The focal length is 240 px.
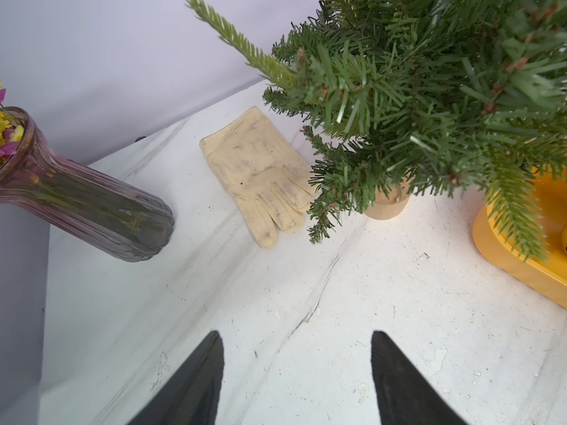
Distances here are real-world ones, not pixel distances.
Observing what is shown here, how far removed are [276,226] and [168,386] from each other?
30.5 centimetres

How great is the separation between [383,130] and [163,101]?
1.693 feet

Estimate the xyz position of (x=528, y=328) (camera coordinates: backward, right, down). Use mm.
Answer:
(-255, 282, 125)

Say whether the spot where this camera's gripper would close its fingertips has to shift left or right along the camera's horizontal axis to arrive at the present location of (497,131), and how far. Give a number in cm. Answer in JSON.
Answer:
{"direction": "right", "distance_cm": 9.2}

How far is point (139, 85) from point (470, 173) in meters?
0.556

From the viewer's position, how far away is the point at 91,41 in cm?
39.5

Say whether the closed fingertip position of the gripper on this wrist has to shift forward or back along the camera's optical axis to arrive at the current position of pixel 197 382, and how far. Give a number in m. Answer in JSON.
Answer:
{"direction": "back", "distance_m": 0.020}

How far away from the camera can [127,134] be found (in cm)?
53.6

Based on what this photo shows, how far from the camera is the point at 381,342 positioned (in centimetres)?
8.4

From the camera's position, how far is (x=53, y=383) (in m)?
0.363

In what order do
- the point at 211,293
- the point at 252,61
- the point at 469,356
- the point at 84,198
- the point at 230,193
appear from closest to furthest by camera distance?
the point at 252,61 → the point at 469,356 → the point at 84,198 → the point at 211,293 → the point at 230,193

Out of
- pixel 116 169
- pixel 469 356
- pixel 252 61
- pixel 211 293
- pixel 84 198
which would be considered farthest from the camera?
pixel 116 169

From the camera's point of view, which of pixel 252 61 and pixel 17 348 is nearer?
pixel 252 61

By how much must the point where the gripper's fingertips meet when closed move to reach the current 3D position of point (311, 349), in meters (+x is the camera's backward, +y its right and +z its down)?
(-0.205, 0.030, 0.112)

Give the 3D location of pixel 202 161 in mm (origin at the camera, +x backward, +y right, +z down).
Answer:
(-461, -150, -90)

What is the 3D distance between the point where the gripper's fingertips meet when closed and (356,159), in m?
0.099

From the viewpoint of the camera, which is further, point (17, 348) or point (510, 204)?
point (17, 348)

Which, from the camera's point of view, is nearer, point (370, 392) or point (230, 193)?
point (370, 392)

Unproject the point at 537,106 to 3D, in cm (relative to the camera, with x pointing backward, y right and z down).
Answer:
(-8.5, 9.8, -3.8)

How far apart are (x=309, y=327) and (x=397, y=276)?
133 mm

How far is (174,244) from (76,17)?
34.1 cm

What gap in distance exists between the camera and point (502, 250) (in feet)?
0.821

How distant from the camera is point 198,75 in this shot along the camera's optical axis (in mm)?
494

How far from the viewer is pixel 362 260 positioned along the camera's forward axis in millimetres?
326

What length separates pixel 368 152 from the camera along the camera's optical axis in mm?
141

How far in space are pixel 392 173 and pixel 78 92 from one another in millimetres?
553

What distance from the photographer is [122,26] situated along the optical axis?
395 mm
